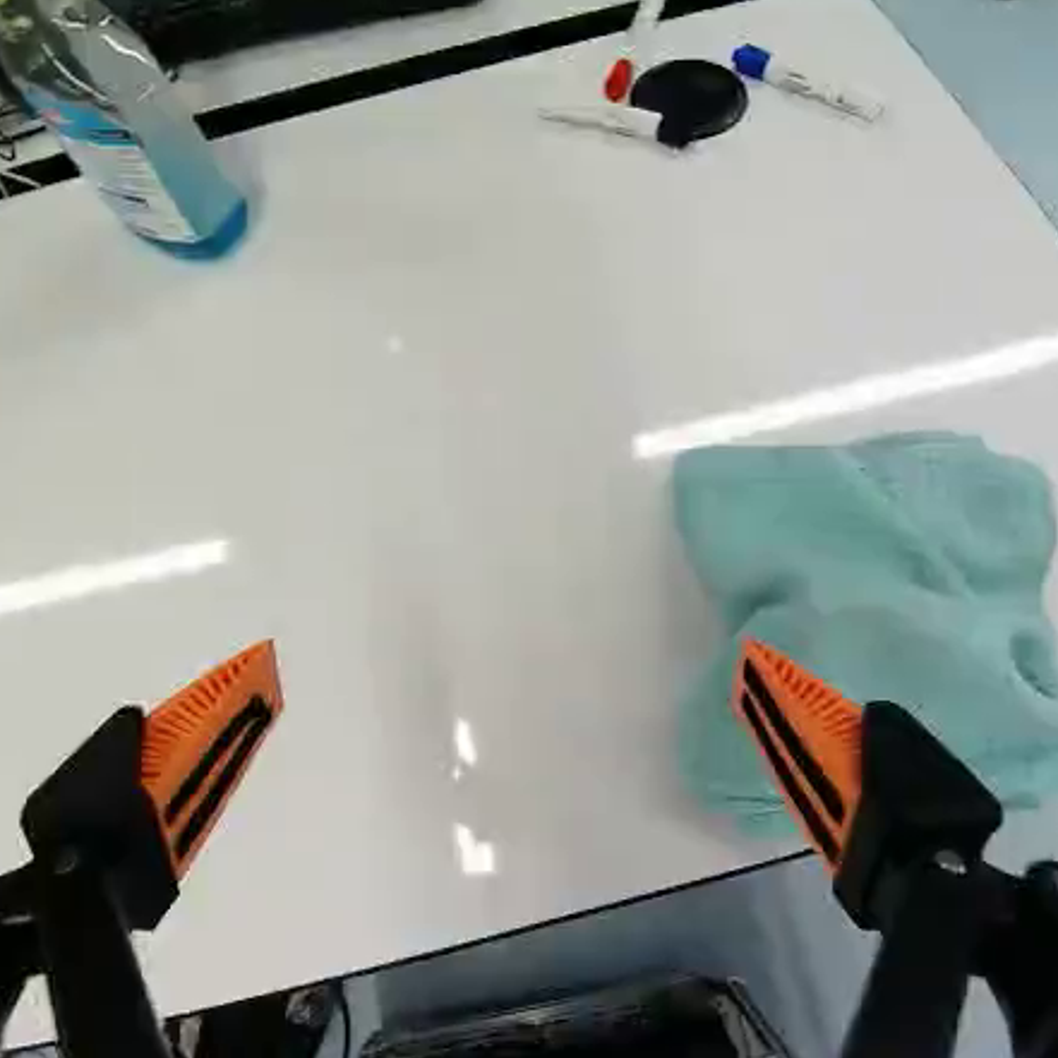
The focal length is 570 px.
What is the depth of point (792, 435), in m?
0.34
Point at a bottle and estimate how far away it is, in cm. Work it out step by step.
Position in the image: (75, 61)
Edges: (44, 122), (146, 45)
Size in pixels = sqrt((146 - 44)**2 + (122 - 45)**2) = 128 px
Actual size ~ 7.6 cm
Depth = focal length * actual size / size in pixels = 570 * 7.6 / 128 = 33.8 cm
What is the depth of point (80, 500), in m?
0.37
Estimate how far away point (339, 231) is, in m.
0.42
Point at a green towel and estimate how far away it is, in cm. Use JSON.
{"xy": [939, 612], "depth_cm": 23.1}
